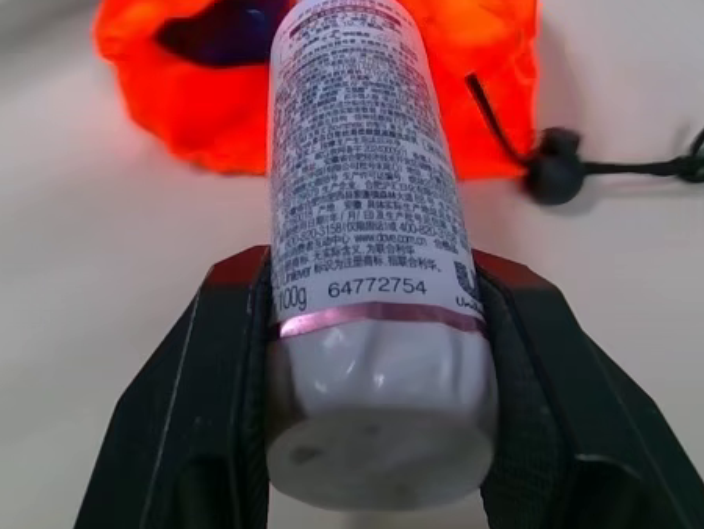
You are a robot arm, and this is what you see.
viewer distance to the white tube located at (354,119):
94 mm
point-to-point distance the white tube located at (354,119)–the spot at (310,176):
13 mm
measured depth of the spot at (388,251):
76 mm
